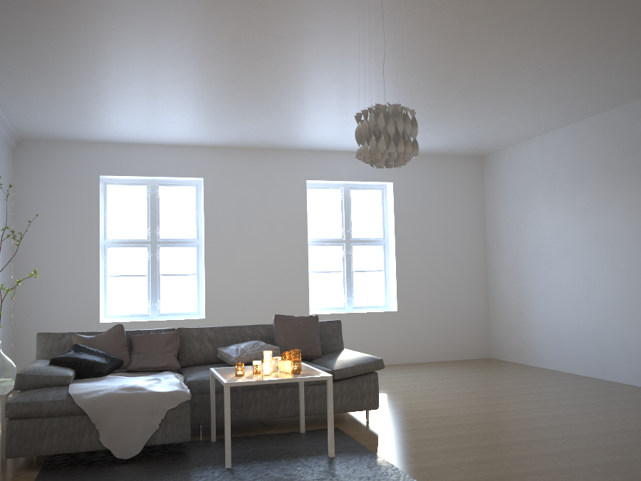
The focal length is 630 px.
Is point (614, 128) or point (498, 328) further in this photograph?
point (498, 328)

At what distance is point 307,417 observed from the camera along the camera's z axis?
5114 millimetres

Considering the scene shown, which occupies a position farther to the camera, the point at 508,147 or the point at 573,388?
the point at 508,147

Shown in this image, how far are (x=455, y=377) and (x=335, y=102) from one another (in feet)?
10.9

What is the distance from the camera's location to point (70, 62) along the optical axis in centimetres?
475

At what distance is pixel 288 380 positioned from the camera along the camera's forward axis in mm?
3860

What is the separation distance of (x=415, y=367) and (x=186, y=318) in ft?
9.54

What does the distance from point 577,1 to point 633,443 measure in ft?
9.28

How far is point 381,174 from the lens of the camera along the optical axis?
27.6 ft

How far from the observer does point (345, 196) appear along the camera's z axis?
8.46 metres

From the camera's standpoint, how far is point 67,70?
4930mm

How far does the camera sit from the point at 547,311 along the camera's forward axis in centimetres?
753

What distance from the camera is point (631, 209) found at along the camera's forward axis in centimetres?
627

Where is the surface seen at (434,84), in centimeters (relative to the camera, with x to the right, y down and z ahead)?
(100, -136, 553)

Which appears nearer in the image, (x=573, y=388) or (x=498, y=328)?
(x=573, y=388)

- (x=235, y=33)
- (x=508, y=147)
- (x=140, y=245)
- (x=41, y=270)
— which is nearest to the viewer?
(x=235, y=33)

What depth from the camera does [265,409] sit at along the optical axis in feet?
15.1

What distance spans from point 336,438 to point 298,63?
2814 mm

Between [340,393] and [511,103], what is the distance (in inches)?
132

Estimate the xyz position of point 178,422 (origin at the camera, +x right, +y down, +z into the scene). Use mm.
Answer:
(-901, 1157, 3993)

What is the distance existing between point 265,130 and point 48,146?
99.4 inches

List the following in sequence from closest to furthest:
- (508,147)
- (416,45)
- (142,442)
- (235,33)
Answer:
(142,442), (235,33), (416,45), (508,147)

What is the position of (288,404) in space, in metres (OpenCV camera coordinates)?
(-0.24, 1.21, 4.67)
